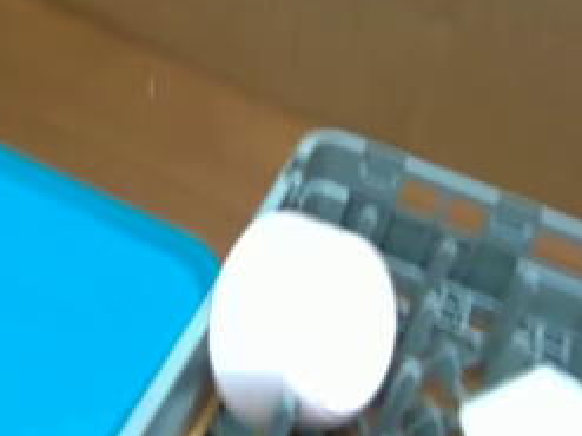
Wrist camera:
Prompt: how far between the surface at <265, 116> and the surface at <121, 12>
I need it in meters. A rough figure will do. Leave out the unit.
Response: 0.20

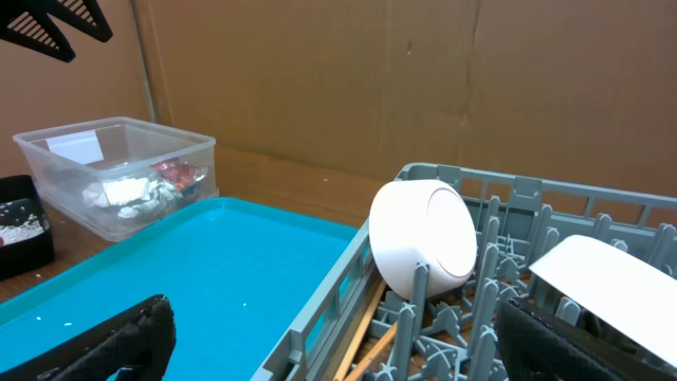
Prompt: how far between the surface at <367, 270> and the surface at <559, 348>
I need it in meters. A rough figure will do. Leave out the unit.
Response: 0.25

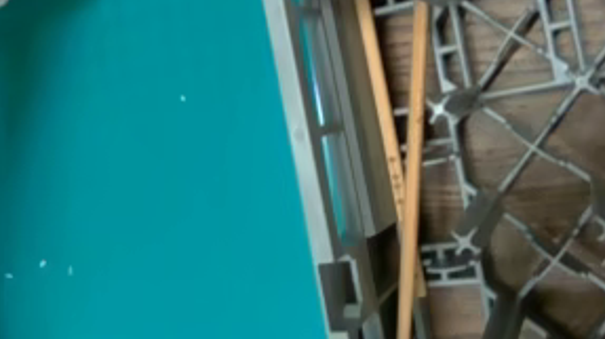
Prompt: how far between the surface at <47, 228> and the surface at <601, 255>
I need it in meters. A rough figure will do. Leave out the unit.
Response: 0.35

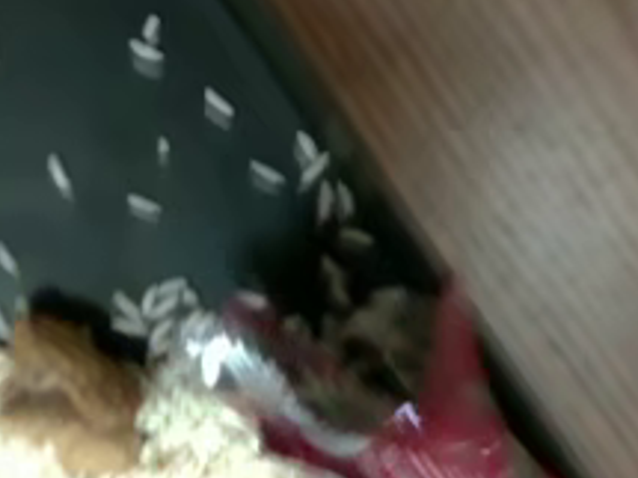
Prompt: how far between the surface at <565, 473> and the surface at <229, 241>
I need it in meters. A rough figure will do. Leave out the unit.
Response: 0.08

